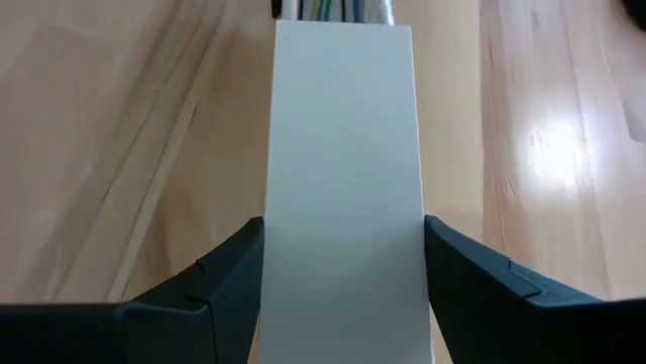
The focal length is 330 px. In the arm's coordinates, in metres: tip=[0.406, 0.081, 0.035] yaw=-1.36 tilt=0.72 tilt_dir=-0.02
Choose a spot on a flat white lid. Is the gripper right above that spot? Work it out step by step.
Flat white lid: pixel (343, 131)
Going straight down, the gripper lands at: (354, 238)
Offset right in the picture: about -0.007 m
Offset up in the picture: about 0.031 m
Picture right, in the arm's axes = (cos(yaw), sin(yaw)) = (cos(-1.36), sin(-1.36)) = (0.209, -0.978)
Picture up, in the arm's axes = (-sin(yaw), cos(yaw)) = (0.978, 0.209)
Move = offset right * picture right + offset up * picture up = -0.007 * (0.209, -0.978) + 0.031 * (0.978, 0.209) = (0.029, 0.013) m
Target = tip + move = (0.406, 0.081) + (0.029, 0.013) = (0.435, 0.094) m
Length of the move = sqrt(0.029^2 + 0.013^2) = 0.032 m
Lined up (within 0.02 m)? 0.032 >= 0.02, so no
